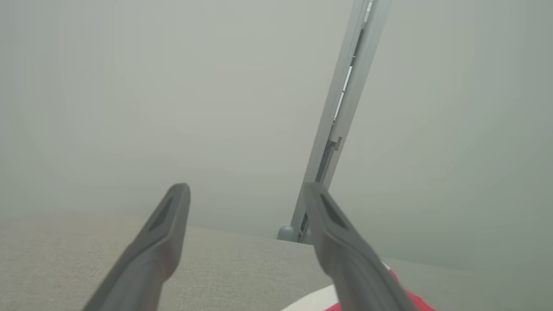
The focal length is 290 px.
<question>Depth to pixel (112, 204), please.
a: 150.7 cm b: 69.2 cm</question>
<answer>b</answer>
<question>What distance is pixel (166, 138) from the camera at?
a: 64.3 cm b: 110.1 cm</question>
<answer>a</answer>
<question>What's the camera-distance offset of pixel (31, 172) beyond pixel (278, 293)?
a: 4.1 cm b: 15.5 cm c: 7.9 cm d: 30.3 cm</question>
<answer>d</answer>
<question>Range to pixel (195, 133)?
a: 106.6 cm b: 64.4 cm</question>
<answer>b</answer>
<question>So how far away from us is pixel (475, 88) in this picture?
a: 66.0 cm b: 104.9 cm</question>
<answer>a</answer>
<question>Give me the direct distance from pixel (165, 182) to pixel (195, 133).
a: 28.3 cm b: 105.2 cm c: 14.7 cm d: 54.5 cm</question>
<answer>c</answer>
